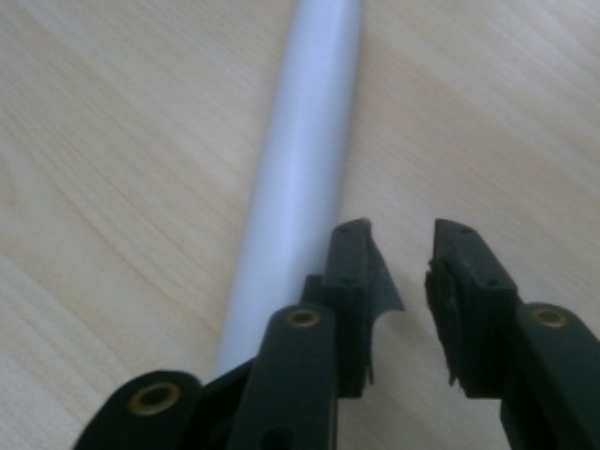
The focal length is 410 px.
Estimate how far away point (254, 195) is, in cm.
12.9
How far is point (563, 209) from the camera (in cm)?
14.4
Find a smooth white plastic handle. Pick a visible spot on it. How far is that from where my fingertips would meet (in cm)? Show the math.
Where the fingertips would meet: pixel (395, 248), depth ≈ 11.2 cm
Smooth white plastic handle: pixel (300, 164), depth ≈ 12.6 cm
Ahead = object depth - fingertip depth = 12.6 - 11.2 = 1.4 cm
Right of the fingertips ≈ -2.8 cm
Down from the fingertips ≈ -2.5 cm
Distance = √(ahead² + right² + down²) = √(1.4² + (-2.8)² + (-2.5)²) = 4.0 cm
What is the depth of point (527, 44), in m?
0.164
